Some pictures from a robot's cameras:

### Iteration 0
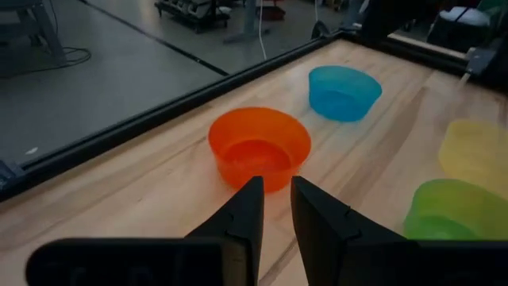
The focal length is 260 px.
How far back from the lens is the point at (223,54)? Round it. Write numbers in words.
two hundred fifty-two centimetres
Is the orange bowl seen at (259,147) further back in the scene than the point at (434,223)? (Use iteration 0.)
yes
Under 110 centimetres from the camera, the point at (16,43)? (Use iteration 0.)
no

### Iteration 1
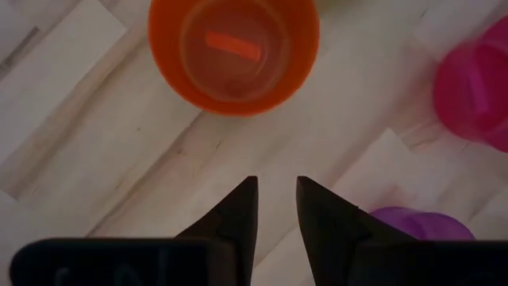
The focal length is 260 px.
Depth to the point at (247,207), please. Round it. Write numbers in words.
eight centimetres

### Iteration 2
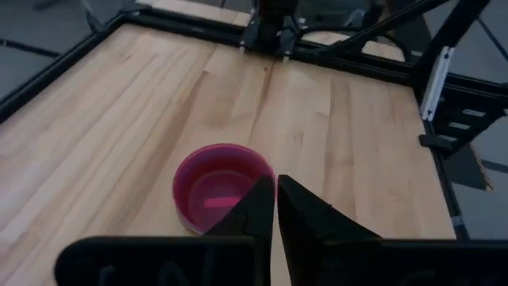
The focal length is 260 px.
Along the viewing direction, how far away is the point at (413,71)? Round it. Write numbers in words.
sixty-one centimetres
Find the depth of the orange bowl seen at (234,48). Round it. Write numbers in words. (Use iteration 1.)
twenty-two centimetres
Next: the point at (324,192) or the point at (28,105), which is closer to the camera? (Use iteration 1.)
the point at (324,192)
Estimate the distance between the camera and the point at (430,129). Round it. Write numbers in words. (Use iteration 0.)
forty-one centimetres
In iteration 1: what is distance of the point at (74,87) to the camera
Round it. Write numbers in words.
twenty-two centimetres
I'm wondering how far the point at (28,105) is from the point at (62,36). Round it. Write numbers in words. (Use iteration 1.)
seven centimetres
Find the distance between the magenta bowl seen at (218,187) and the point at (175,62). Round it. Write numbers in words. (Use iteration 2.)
thirty-four centimetres
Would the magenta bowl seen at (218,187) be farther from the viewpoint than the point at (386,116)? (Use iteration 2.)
no
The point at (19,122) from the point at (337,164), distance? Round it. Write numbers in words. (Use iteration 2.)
fifty-two centimetres
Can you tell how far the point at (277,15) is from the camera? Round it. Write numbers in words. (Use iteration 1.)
twenty-two centimetres
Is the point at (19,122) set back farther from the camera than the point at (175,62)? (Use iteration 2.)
no
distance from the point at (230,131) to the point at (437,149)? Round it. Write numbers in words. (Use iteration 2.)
forty centimetres
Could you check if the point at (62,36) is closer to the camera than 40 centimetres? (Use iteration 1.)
yes
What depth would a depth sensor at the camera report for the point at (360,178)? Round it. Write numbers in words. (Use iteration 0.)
thirty-two centimetres
